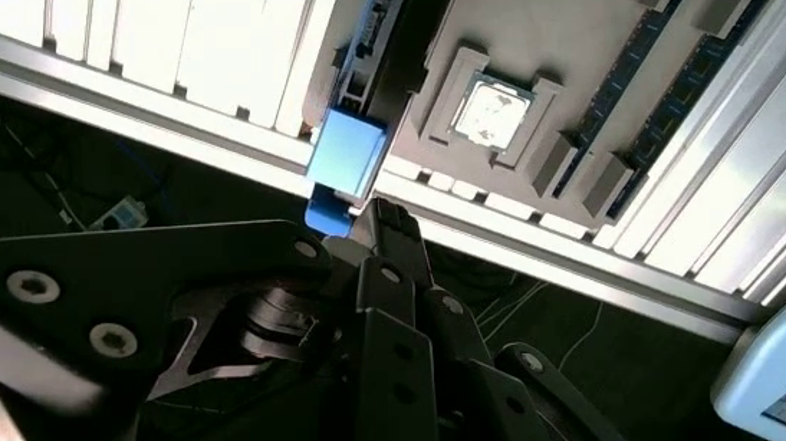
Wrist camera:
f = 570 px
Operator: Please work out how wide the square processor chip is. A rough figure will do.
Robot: around 36 millimetres
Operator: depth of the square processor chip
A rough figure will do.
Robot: around 318 millimetres
